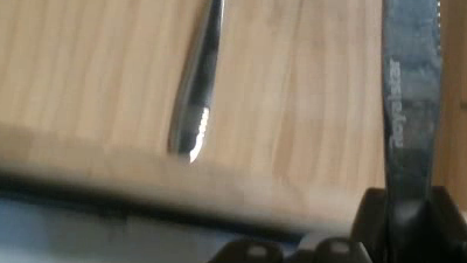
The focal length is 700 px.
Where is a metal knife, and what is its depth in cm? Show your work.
Position in the image: (410, 34)
Endpoints: (382, 66), (441, 66)
Apparent span = 441 - 382 = 59 px
Real span: about 1.4 cm
Depth = focal length * real span / apparent span = 700 * 1.4 / 59 = 16.6 cm
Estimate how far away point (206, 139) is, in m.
0.41
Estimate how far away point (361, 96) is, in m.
0.43
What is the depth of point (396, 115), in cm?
17.2
